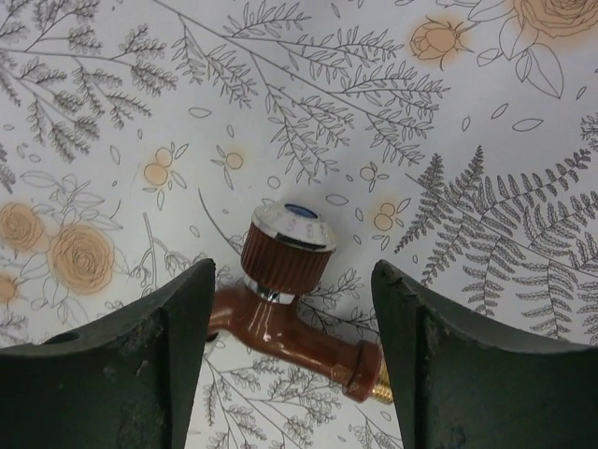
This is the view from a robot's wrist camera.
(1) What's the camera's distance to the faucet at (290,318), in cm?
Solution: 16.6 cm
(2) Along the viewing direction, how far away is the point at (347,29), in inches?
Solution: 6.5 in
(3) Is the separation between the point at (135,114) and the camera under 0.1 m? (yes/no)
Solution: no
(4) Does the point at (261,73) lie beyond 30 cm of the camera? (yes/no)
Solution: no
